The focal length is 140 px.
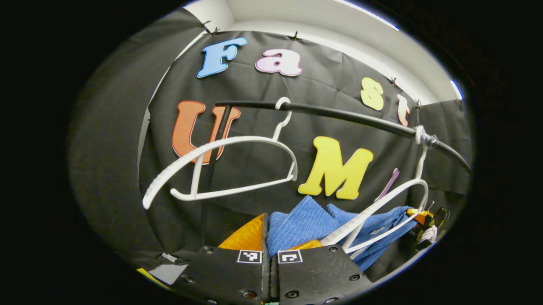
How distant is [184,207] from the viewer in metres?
0.507

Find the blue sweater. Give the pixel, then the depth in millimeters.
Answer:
(303, 222), 106 millimeters

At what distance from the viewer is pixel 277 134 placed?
229mm

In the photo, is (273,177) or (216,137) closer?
(216,137)

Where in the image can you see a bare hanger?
[221, 167]

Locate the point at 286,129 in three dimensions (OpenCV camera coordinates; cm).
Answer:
(6.0, -11.6, 51.7)

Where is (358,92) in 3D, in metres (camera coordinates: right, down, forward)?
(0.450, -0.369, 0.513)

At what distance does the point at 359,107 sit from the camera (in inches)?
20.48

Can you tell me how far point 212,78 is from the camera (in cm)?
46.1

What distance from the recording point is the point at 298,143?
0.525 m

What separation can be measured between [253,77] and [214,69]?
186 millimetres

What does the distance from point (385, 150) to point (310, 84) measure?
56.5 centimetres

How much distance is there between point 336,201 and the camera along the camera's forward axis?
54.5 centimetres

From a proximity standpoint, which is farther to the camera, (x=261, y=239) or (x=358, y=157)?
(x=358, y=157)

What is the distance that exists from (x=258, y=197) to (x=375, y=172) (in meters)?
0.595

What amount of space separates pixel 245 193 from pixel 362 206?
0.598 m

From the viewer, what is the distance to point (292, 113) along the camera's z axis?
0.517m

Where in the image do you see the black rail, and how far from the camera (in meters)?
(340,116), 0.172 meters

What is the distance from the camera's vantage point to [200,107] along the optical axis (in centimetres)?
46.7

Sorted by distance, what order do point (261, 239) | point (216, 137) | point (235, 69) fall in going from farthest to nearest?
point (235, 69)
point (216, 137)
point (261, 239)
